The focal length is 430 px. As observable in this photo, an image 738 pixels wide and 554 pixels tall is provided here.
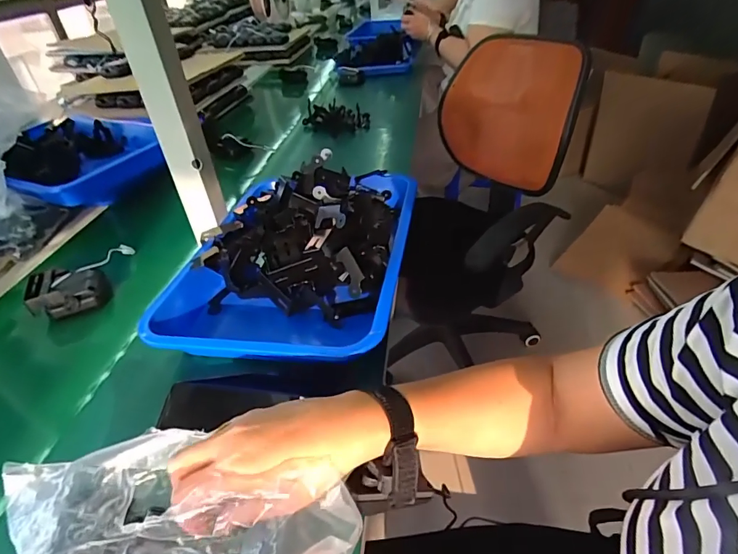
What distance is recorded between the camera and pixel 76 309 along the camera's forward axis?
0.547 m

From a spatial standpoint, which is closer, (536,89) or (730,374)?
(730,374)

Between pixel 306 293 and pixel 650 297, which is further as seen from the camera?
pixel 650 297

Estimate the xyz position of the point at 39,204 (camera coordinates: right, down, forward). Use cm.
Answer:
(-53.7, -11.8, 70.5)

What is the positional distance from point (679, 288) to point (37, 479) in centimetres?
161.6

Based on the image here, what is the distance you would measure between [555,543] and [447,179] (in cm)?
137.1

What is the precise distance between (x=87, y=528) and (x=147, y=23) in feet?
1.525

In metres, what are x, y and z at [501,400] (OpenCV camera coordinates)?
(0.111, 0.103, 0.363)

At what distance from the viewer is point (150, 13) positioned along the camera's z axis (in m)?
0.449

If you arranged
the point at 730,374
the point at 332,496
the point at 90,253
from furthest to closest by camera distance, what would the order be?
the point at 90,253, the point at 332,496, the point at 730,374

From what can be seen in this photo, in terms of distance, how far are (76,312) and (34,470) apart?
11.42 inches

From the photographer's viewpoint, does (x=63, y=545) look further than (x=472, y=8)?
No

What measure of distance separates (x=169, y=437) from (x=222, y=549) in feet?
0.488

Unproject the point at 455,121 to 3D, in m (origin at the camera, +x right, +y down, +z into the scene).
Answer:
(0.241, -0.429, 1.199)

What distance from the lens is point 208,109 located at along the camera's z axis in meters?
1.100

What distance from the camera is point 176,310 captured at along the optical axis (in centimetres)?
49.4

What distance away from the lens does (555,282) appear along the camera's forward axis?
1578 mm

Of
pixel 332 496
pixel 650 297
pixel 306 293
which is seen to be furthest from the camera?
pixel 650 297

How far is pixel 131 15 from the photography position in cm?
45.1

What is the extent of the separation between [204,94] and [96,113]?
28.4 cm

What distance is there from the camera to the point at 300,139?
100.8cm

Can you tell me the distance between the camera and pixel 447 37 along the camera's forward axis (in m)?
1.321

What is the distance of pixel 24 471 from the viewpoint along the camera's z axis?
306 mm
